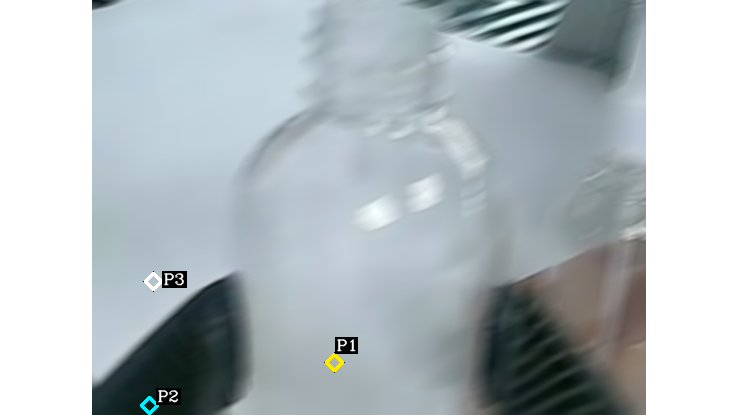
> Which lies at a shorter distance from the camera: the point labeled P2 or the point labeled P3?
Looks like the point labeled P2.
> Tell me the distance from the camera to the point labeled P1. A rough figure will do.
I'd say 130 mm.
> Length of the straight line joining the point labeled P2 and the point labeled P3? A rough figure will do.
Roughly 267 mm in a straight line.
